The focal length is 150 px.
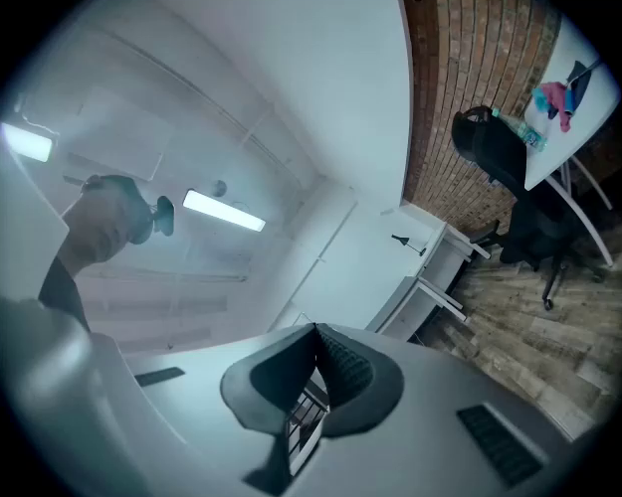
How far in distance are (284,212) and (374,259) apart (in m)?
1.816

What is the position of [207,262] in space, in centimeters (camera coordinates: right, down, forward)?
(-180.3, 24.8, 233.3)

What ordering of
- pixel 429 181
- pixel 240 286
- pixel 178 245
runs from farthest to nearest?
pixel 240 286, pixel 178 245, pixel 429 181

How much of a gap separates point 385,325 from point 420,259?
913 millimetres

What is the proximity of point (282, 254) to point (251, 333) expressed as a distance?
1914 mm

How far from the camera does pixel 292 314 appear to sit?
2663mm

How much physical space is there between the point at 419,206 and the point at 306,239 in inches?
76.07

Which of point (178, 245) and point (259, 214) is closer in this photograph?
point (178, 245)

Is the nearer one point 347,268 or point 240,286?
point 347,268

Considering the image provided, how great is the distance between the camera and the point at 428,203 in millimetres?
1596

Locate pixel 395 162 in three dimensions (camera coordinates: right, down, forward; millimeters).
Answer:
(828, -858, 1237)

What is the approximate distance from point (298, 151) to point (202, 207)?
1617 millimetres

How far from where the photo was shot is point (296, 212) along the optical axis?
9.579 ft

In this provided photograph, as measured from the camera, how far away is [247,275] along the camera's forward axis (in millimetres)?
3215

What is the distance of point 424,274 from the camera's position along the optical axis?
5.871ft

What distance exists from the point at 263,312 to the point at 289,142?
121.69 inches

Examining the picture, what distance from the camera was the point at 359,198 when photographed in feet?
7.878

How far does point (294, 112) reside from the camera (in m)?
1.369

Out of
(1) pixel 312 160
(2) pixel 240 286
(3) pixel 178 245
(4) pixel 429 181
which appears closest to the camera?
(4) pixel 429 181

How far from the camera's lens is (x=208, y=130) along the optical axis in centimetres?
116.9

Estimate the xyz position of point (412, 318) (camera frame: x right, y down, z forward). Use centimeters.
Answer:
(145.7, 101.8, 178.2)

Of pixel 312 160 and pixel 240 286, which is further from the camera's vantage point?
pixel 240 286

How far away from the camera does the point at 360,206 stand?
2.410 m
